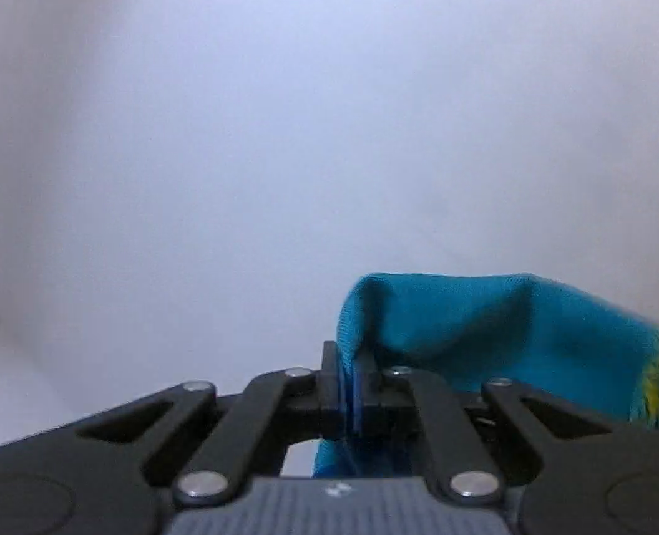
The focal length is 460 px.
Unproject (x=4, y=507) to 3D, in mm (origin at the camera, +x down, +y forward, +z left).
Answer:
(34, 48, 47)

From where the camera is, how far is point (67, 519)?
0.159 feet

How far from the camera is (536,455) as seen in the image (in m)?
0.07

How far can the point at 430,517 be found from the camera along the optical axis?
5.4 centimetres

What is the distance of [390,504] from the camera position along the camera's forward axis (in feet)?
0.19

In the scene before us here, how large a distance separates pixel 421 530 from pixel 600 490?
2.8 centimetres

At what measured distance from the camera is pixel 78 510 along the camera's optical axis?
5.1cm

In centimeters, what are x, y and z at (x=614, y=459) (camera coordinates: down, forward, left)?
(3.1, 6.0, -4.6)

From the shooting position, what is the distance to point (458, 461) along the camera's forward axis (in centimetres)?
6.5

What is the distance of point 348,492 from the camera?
2.37 inches

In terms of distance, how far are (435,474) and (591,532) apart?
0.03 meters

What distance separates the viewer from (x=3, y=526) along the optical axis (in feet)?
0.15

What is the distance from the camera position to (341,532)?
5.2 cm

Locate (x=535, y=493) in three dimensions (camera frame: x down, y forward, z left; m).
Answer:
(0.032, 0.056, -0.029)
